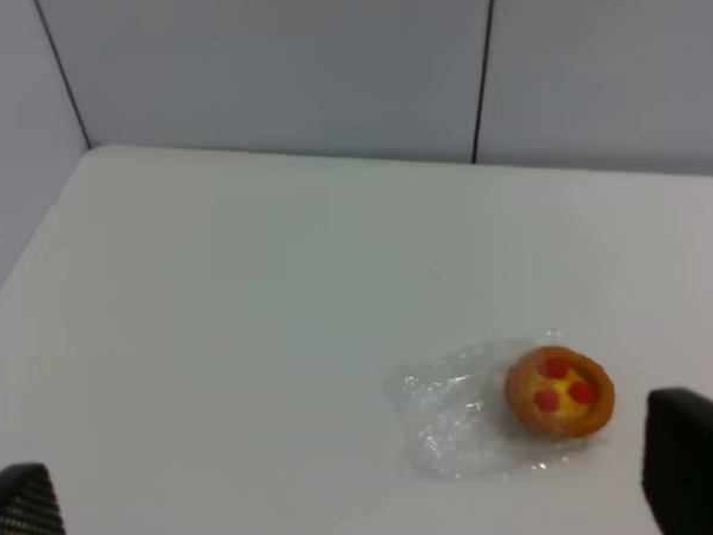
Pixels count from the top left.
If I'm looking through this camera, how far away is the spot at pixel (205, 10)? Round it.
about 64 cm
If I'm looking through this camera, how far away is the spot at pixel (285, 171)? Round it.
about 72 cm
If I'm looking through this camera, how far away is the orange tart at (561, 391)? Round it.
about 50 cm
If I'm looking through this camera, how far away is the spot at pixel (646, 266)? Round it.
about 63 cm
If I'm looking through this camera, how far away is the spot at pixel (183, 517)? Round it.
about 45 cm
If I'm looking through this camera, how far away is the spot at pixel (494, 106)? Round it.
about 69 cm
